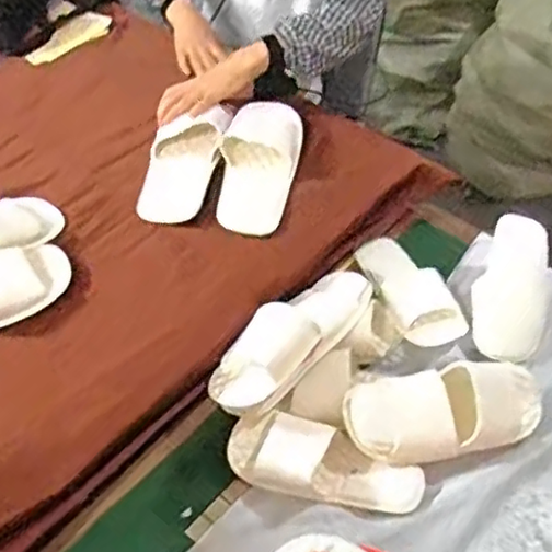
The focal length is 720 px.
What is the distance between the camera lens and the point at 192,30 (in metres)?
1.30

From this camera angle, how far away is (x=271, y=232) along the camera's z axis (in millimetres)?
1007

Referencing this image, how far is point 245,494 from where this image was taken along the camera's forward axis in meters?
0.84

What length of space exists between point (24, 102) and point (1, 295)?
442 millimetres

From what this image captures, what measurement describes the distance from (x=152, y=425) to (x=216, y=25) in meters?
0.94

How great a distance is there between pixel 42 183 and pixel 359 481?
24.49 inches

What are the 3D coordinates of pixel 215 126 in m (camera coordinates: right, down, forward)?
(-0.092, -0.227, 1.097)

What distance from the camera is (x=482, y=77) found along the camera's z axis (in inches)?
85.26

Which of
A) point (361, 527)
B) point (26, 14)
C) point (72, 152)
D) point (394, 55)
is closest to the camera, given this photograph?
point (361, 527)

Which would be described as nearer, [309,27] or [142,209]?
[142,209]

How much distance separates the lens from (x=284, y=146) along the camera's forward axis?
3.617 feet

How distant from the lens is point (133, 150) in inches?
43.55

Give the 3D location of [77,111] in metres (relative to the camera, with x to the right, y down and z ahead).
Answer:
(-0.323, -0.267, 1.170)

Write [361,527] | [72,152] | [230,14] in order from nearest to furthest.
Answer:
[361,527] < [72,152] < [230,14]

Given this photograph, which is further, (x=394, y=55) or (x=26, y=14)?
(x=394, y=55)

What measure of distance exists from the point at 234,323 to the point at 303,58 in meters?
0.48

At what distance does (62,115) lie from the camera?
116.7cm

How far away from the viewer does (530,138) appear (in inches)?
86.67

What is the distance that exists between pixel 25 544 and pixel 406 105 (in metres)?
1.97

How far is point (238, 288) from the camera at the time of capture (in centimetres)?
94.2

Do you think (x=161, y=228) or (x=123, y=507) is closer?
(x=123, y=507)

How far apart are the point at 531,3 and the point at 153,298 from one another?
5.455 feet

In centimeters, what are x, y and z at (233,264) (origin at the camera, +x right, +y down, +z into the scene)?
(-5.7, -1.5, 96.6)
